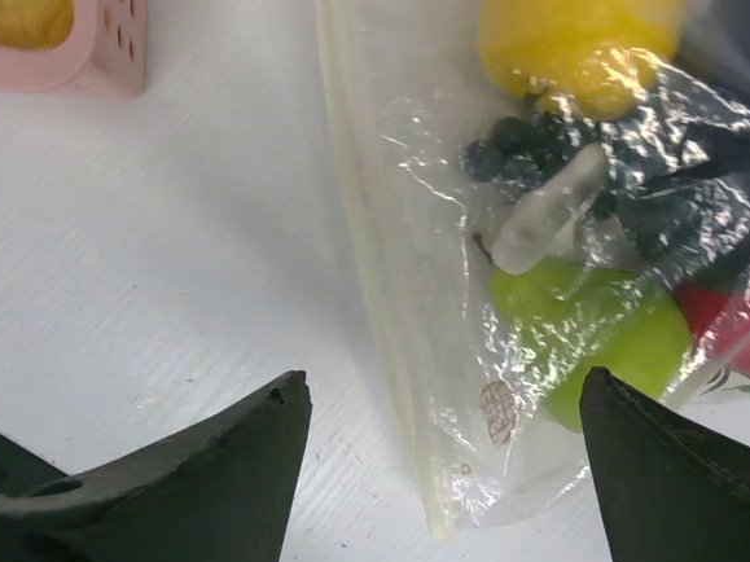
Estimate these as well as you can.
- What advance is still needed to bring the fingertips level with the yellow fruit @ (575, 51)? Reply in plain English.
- I'd say 13.6 centimetres.
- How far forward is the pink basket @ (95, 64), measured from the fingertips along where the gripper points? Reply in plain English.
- About 7.7 centimetres along the axis.
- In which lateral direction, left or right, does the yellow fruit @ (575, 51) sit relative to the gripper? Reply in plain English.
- From what I can see, right.
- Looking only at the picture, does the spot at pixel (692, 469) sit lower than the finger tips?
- Yes.
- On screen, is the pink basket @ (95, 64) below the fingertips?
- No.
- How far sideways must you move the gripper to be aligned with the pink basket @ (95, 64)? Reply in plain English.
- Looks like 10.1 centimetres left.
